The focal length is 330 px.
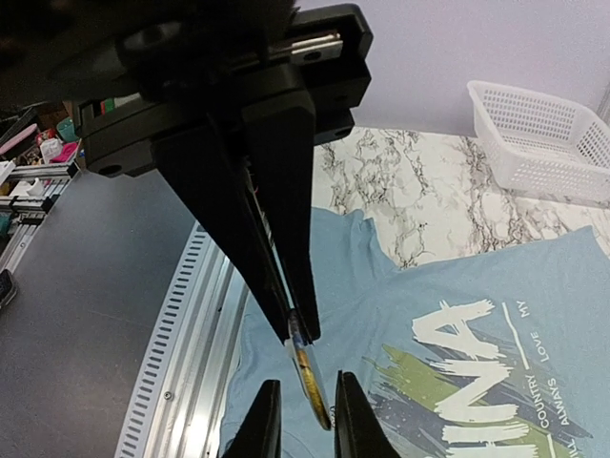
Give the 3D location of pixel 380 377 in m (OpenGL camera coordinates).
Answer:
(0.093, -0.167, -0.331)

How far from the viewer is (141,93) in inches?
3.06

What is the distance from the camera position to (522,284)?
1.262ft

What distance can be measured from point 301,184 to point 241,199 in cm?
1.7

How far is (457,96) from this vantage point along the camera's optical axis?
0.616m

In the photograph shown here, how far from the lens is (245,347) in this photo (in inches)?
14.42

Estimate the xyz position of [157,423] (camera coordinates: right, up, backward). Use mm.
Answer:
(-164, -231, -316)

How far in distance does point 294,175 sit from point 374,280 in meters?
0.343

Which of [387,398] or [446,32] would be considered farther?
[446,32]

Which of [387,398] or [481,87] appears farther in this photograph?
[481,87]

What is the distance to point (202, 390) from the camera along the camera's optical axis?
342 millimetres

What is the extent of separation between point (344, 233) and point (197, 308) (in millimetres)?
226

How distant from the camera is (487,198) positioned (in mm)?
495

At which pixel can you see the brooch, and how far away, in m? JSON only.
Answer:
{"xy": [310, 377], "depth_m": 0.088}

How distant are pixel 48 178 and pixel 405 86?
855 millimetres

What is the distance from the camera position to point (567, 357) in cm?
30.9

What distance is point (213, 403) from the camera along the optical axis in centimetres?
33.2
